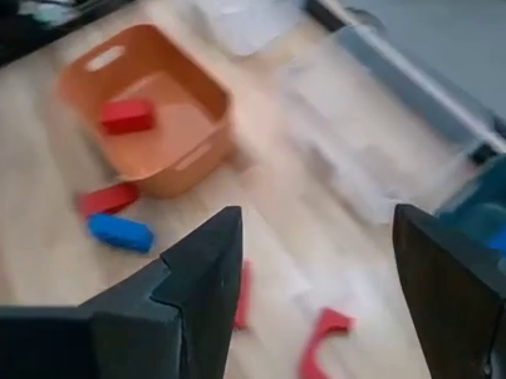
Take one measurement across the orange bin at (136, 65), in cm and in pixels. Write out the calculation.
Real size ≈ 16.1 cm
Opposite edges: (102, 147), (203, 70)
Apparent size = √((203 − 102)² + (147 − 70)²) = 127 px
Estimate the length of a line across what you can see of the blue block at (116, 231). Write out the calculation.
Real size ≈ 7.0 cm
Opposite edges: (88, 224), (152, 240)
Apparent size = √((152 − 88)² + (240 − 224)²) = 66 px
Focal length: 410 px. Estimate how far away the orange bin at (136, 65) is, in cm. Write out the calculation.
Distance = focal length × real size / apparent size = 410 × 16.1 / 127 = 52.0 cm
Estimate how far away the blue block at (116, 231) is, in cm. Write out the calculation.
Distance = focal length × real size / apparent size = 410 × 7.0 / 66 = 43.5 cm
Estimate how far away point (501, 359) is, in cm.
6.1
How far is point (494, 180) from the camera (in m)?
0.383
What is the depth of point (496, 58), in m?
1.612
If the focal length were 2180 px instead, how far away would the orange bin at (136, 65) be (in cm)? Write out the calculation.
Distance = focal length × real size / apparent size = 2180 × 16.1 / 127 = 276.4 cm
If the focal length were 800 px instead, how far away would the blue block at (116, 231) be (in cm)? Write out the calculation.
Distance = focal length × real size / apparent size = 800 × 7.0 / 66 = 84.8 cm
